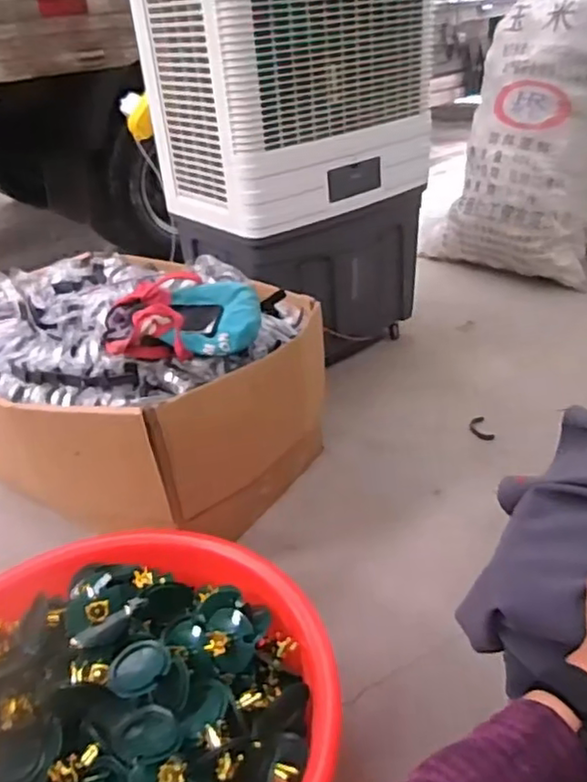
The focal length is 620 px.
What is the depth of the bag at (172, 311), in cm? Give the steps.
Endpoints: (107, 316), (260, 313)
Actual span ≈ 25.9 cm
Apparent span = sqrt((260 - 107)^2 + (316 - 313)^2) = 153 px
Distance = focal length * actual span / apparent span = 620 * 25.9 / 153 = 105.0 cm
